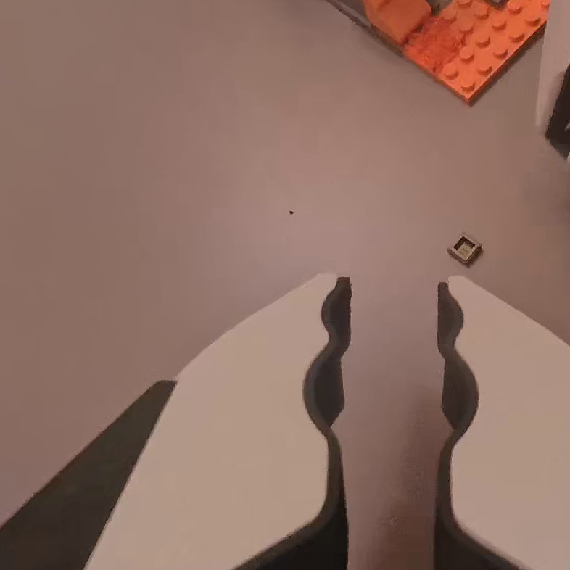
Prompt: farther from camera: pixel <156, 530> or pixel <112, 211>?
Response: pixel <112, 211>

Prompt: Would you say pixel <512, 222> is behind pixel <175, 507>, depth-wise, from the camera's view? Write 1 for yes and 0 for no.
Response: 1

Prompt: Does pixel <373, 111> fall at a range of less than 490 millimeters from the camera? Write 1 for yes and 0 for no.
Response: 1

Prompt: Find the real distance, not the image one, between pixel <112, 211> and pixel <373, 111>. Give it in millimetres. Leave out the unit.
Response: 103

Prompt: what is distance of pixel <1, 506> to the camera
Give it in millimetres. Leave out the unit.
Response: 212

Prompt: What is the Euclidean distance between pixel <156, 530> and pixel <1, 506> (millimetres)? Leave out the unit.
Response: 165

